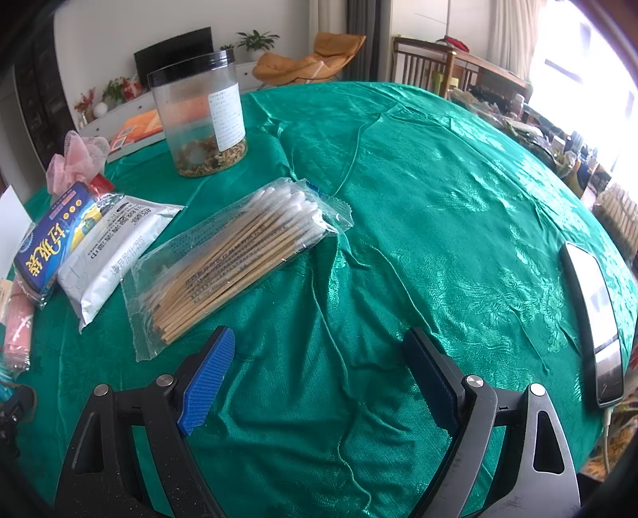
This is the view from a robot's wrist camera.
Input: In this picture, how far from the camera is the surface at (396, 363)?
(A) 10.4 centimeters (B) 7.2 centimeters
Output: A
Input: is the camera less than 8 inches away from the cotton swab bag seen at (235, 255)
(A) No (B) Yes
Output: B
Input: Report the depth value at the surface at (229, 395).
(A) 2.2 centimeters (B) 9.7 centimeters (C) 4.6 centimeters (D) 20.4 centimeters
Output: B
